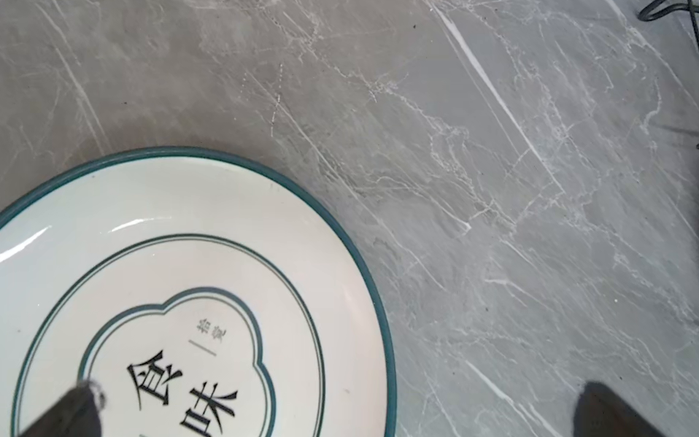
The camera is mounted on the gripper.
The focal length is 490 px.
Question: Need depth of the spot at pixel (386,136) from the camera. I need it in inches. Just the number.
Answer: 11

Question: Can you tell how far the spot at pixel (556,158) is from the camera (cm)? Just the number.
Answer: 31

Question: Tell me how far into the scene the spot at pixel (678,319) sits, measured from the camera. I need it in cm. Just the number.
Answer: 31

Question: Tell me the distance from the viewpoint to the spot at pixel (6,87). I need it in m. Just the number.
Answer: 0.23

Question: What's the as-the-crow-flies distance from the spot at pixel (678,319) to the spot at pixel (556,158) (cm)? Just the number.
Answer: 12

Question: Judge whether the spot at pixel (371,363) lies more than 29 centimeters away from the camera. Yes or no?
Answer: No.

